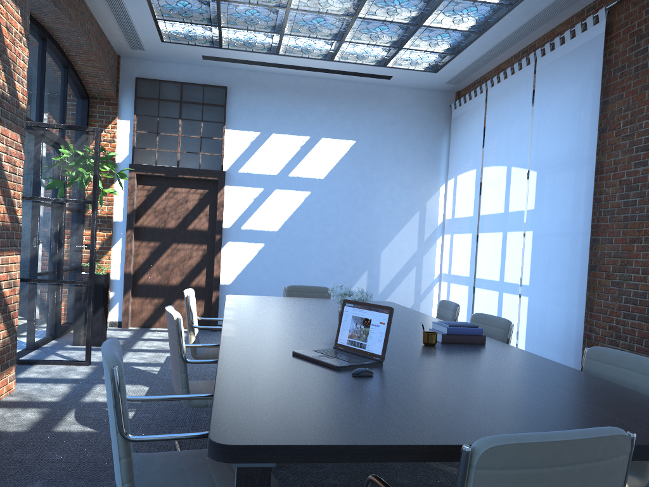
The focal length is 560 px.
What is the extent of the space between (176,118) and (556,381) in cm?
719

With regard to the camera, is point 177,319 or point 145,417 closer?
point 177,319

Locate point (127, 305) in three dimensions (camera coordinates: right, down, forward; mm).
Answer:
(-2918, 593, 8328)

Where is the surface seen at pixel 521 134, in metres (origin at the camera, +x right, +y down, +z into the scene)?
(2.37, -1.59, 6.77)

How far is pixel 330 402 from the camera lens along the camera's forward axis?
78.1 inches

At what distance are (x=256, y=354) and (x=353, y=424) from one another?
1.11 meters

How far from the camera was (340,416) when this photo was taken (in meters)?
1.83

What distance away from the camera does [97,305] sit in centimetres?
684

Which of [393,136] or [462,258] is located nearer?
[462,258]

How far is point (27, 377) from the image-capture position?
17.1 ft

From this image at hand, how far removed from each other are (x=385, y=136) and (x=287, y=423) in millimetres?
7736

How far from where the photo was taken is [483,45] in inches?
276

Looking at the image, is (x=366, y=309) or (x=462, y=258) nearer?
(x=366, y=309)

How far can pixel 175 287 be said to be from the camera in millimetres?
8574

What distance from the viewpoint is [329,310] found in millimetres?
4972

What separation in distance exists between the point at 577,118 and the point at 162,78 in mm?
5793

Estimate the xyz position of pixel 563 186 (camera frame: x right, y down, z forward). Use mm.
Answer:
(2488, -823, 5841)

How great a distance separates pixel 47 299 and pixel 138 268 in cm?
272

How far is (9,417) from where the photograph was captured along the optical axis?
4077 mm

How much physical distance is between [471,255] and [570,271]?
2384mm

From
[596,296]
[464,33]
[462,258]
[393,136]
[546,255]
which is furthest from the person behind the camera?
[393,136]

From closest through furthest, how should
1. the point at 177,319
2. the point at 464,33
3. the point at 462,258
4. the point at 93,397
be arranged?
the point at 177,319, the point at 93,397, the point at 464,33, the point at 462,258

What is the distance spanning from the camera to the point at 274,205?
8.70 m
